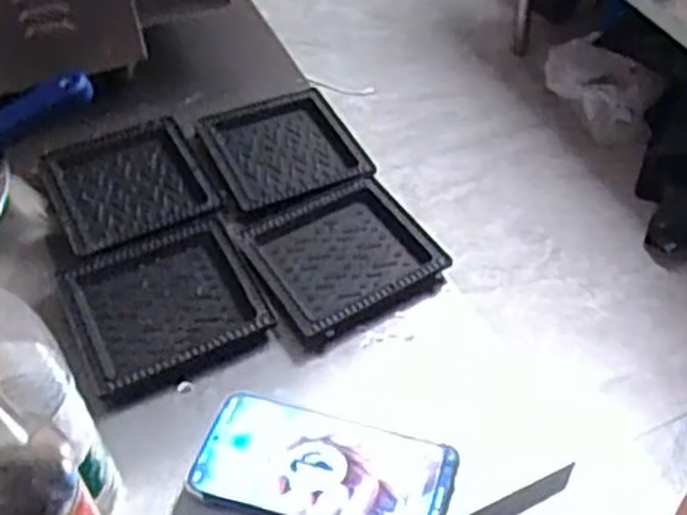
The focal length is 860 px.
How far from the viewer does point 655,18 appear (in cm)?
195.9

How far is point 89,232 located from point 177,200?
0.256 ft

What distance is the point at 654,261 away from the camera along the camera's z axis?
6.562 ft

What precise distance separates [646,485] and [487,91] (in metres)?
1.350

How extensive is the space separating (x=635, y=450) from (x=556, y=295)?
40.3 centimetres

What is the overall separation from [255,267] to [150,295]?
0.278 ft

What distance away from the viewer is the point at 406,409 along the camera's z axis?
5.921 ft

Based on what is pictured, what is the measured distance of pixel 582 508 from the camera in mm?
1708

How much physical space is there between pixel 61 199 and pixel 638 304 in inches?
58.44

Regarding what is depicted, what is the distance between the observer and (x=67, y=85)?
0.739 metres

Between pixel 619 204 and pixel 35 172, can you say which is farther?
pixel 619 204

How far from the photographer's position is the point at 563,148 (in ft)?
7.707

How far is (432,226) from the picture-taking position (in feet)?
7.095

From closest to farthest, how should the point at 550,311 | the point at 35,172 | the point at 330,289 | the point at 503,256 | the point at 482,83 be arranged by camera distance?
the point at 330,289
the point at 35,172
the point at 550,311
the point at 503,256
the point at 482,83

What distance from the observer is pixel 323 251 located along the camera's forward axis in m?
0.732

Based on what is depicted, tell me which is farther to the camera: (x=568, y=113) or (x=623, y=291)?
(x=568, y=113)

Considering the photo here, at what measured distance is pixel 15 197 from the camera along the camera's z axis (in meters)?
0.797

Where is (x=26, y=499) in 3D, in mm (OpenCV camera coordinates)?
(-140, 108, 405)

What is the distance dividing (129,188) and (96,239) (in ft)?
0.232

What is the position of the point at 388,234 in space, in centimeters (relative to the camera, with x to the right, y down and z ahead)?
(3.9, -2.0, 74.1)

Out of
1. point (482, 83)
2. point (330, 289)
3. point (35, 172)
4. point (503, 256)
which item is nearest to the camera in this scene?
point (330, 289)

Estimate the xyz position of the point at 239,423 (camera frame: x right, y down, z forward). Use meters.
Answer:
(-0.070, 0.114, 0.604)
